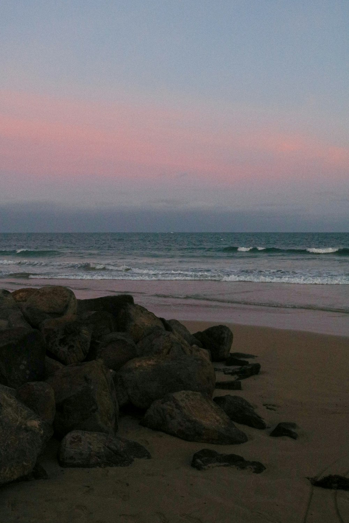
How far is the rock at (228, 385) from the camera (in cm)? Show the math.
Edge pixels: (215, 385), (241, 385)
True size ≈ 35.3 cm
Size in the image = 241 - 215 = 26 px
Focal length ≈ 460 px
Distance from the camera = focal length * true size / size in the image = 460 * 35.3 / 26 = 624.5 cm
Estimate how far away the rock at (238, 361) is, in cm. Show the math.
Edge pixels: (228, 357), (248, 364)
True size ≈ 34.5 cm
Size in the image = sqrt((248 - 228)^2 + (364 - 357)^2) = 21 px
Distance from the camera = focal length * true size / size in the image = 460 * 34.5 / 21 = 755.7 cm
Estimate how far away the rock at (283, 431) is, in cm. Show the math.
Edge pixels: (270, 433), (298, 436)
True size ≈ 27.9 cm
Size in the image = sqrt((298 - 270)^2 + (436 - 433)^2) = 28 px
Distance from the camera = focal length * true size / size in the image = 460 * 27.9 / 28 = 458.4 cm
